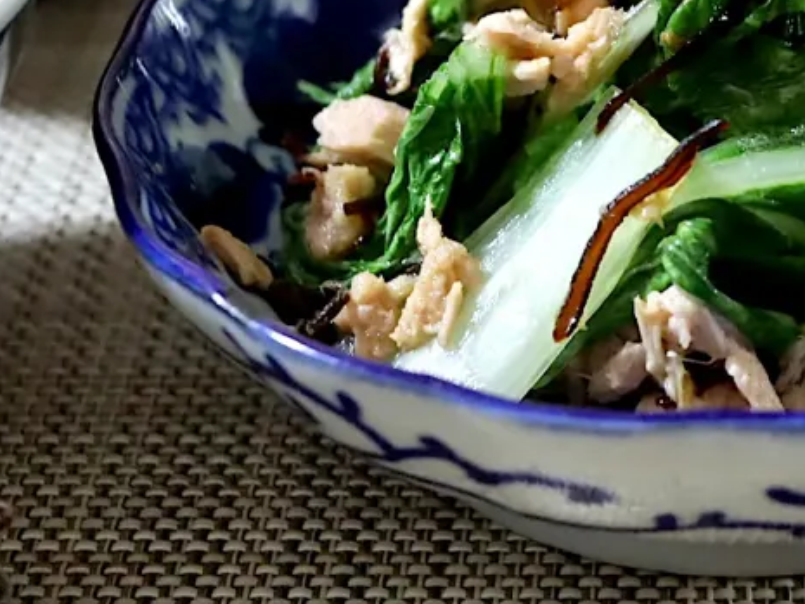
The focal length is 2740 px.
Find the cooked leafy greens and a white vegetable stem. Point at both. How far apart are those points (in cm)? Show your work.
Cooked leafy greens: at (740, 135), depth: about 32.2 cm
White vegetable stem: at (544, 257), depth: about 31.7 cm
Gap in the image plane: about 2.7 cm
Depth gap = 32.2 - 31.7 = 0.5 cm
Total distance = sqrt(gap in the image plane^2 + depth gap^2) = sqrt(2.7^2 + 0.5^2) = 2.7 cm
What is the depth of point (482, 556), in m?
0.327
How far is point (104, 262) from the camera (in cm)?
38.2
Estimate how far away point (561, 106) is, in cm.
33.1
